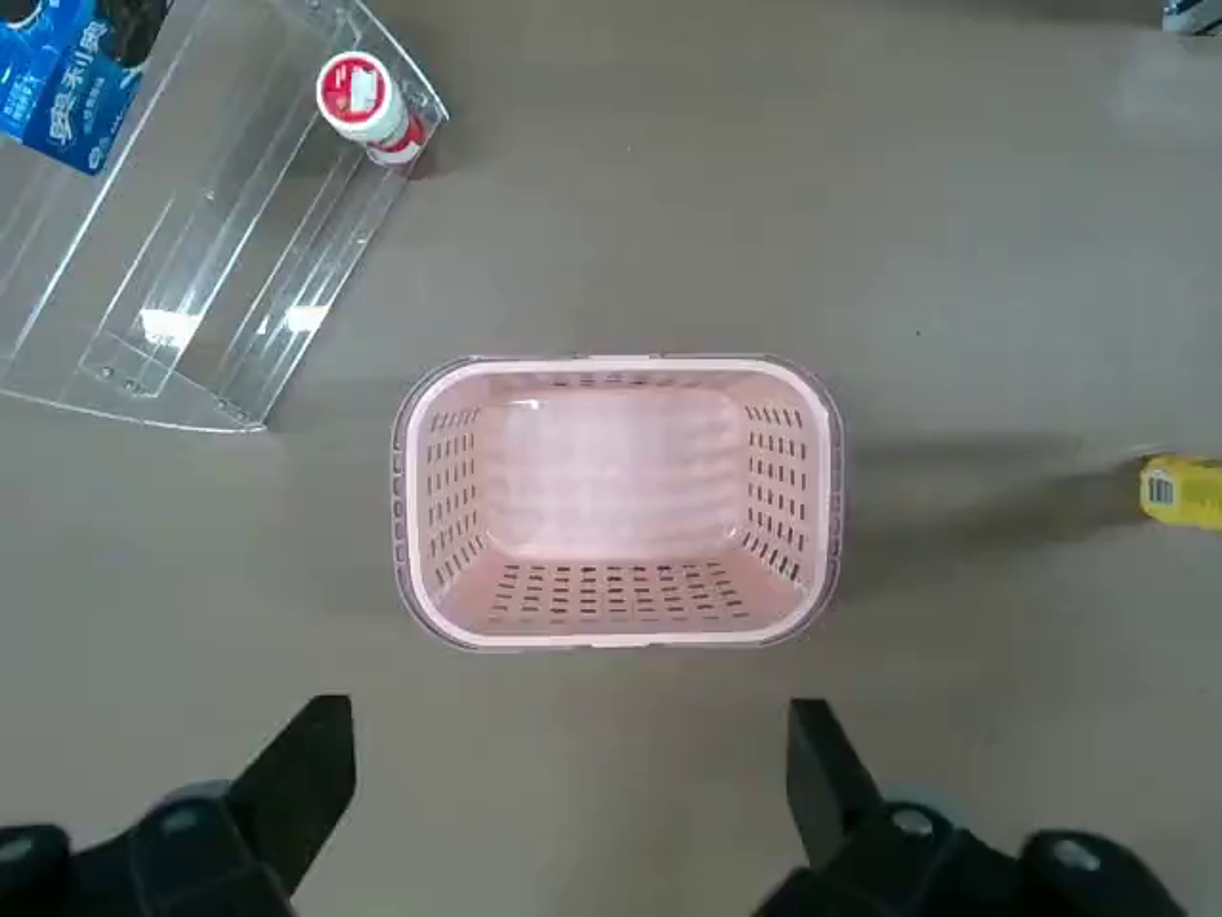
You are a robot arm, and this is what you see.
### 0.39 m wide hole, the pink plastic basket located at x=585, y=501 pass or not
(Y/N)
Y

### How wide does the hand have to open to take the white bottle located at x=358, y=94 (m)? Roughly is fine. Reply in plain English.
Around 0.05 m across.

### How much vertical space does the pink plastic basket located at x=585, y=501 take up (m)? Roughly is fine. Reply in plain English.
Its top is 0.18 m up.

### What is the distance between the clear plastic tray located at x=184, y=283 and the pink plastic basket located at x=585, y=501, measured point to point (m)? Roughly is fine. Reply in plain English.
My estimate is 0.39 m.

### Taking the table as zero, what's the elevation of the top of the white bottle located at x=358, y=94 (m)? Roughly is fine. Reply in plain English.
It reaches 0.12 m.

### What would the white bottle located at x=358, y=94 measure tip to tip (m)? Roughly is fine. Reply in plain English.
Approximately 0.09 m.

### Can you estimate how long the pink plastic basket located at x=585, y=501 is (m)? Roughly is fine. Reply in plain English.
It's 0.30 m long.

